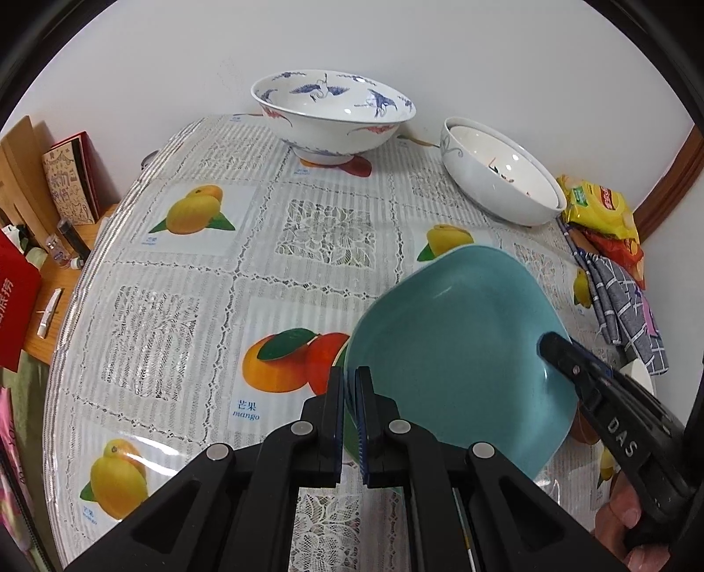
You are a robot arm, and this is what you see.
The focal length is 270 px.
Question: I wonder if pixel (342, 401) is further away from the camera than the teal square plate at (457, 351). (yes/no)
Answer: No.

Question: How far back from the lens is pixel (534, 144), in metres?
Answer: Roughly 0.325m from the viewpoint.

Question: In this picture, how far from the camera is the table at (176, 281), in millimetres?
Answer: About 181mm from the camera.

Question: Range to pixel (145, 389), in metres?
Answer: Pixel (145, 389) sits about 0.142m away.

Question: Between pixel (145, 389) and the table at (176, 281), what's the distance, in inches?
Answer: It's about 3.4in.

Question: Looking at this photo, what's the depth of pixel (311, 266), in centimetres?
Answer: Looks like 20.9cm.

